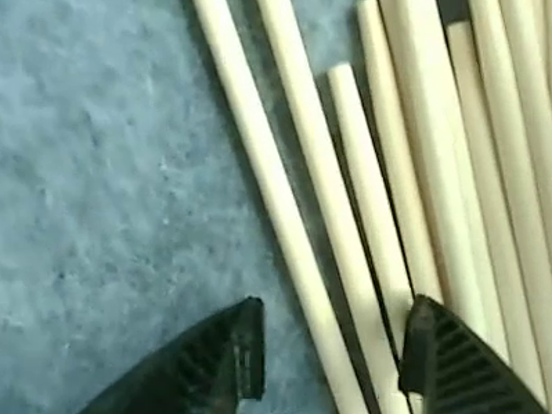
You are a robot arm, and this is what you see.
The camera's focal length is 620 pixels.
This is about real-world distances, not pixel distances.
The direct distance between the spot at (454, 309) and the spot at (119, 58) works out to 3.2 in.
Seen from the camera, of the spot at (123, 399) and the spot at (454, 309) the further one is the spot at (454, 309).
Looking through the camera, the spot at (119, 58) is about 4.6 in away.
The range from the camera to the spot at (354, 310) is 5.0 in.
